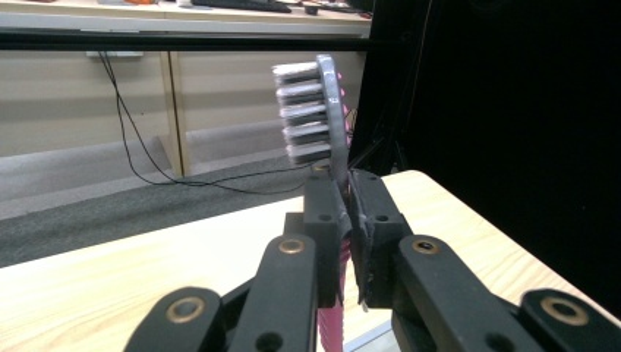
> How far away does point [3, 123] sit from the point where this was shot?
106.8 cm
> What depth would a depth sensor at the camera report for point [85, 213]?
130.4 cm
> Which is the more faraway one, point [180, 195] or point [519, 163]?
point [180, 195]
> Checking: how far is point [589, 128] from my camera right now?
87.2 cm
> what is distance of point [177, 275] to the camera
35.9 cm
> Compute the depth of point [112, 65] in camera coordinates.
113.6 cm
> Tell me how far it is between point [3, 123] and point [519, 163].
174.1 cm
